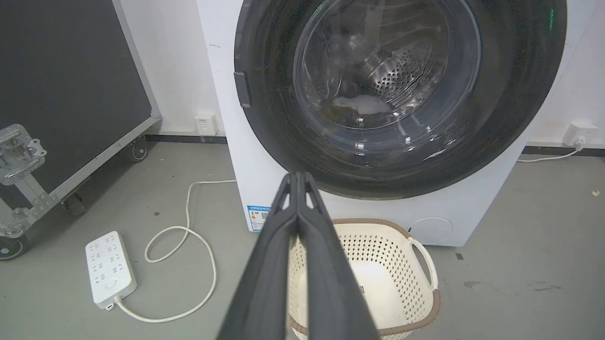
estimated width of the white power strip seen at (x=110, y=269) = 10.7 cm
